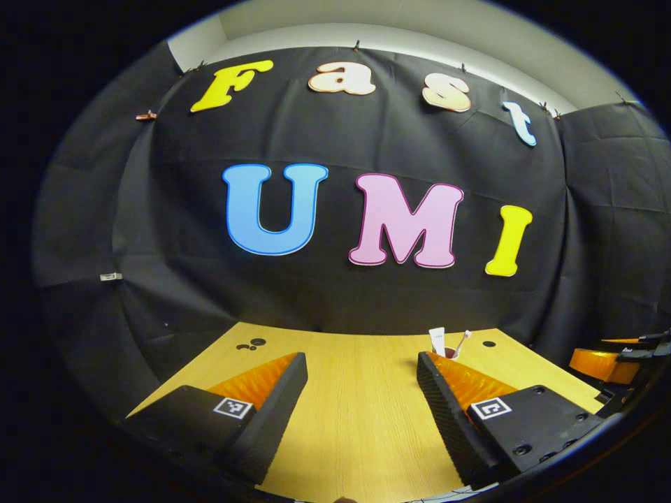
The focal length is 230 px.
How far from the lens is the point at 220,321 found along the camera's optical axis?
2.354ft

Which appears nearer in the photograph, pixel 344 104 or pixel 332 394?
pixel 332 394

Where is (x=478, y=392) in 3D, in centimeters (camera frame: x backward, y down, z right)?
(-7.1, 7.8, 6.7)

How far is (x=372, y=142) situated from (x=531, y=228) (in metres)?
0.711

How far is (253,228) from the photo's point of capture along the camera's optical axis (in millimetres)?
649

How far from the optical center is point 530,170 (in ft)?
1.911

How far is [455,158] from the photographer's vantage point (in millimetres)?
603

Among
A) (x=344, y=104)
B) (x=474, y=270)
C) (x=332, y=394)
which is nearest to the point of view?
(x=332, y=394)

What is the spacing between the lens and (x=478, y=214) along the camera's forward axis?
631 mm

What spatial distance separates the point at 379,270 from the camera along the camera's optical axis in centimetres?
67.8

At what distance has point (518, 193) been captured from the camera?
23.86 inches

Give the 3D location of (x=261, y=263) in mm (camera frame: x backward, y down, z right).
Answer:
(-681, 42, -234)

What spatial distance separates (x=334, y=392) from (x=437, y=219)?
624mm

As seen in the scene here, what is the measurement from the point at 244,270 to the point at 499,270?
0.894m

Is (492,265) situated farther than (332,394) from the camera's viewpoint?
Yes

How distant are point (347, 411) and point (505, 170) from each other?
3.193 ft

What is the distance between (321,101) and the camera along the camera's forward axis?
0.579 m

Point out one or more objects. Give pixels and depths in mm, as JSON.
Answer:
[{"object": "cup", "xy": [451, 353], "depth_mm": 558}]
